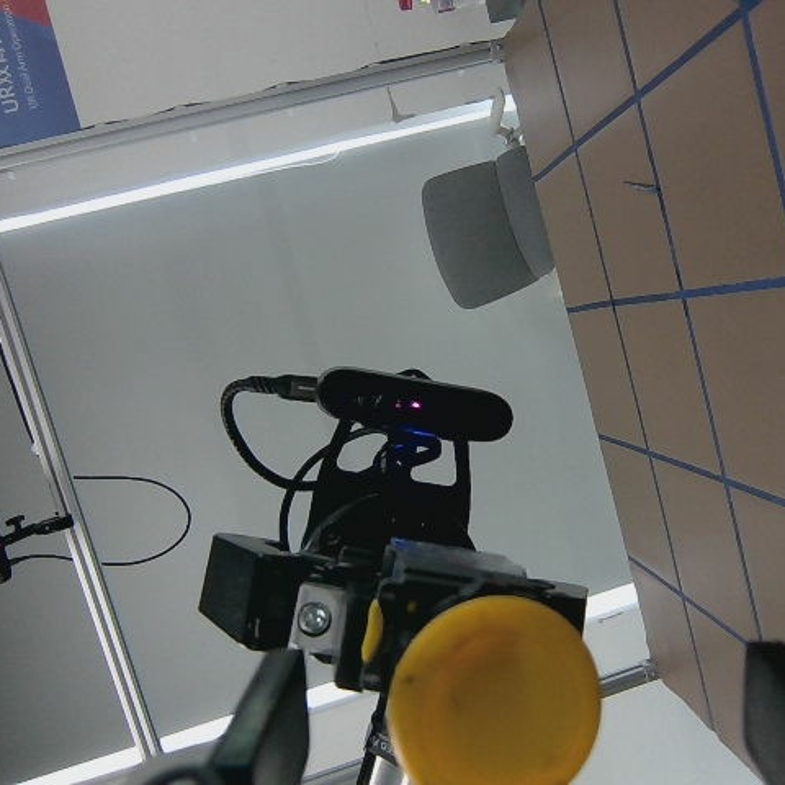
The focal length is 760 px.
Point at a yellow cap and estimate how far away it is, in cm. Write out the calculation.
Location: (496, 686)
Endpoints: (390, 690), (599, 690)
Size in the image = 599 - 390 = 209 px
Actual size ≈ 3.9 cm
Distance from the camera = focal length * actual size / size in the image = 760 * 3.9 / 209 = 14.2 cm
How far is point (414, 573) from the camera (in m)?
0.184
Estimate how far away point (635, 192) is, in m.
0.969
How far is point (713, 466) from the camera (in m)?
0.974
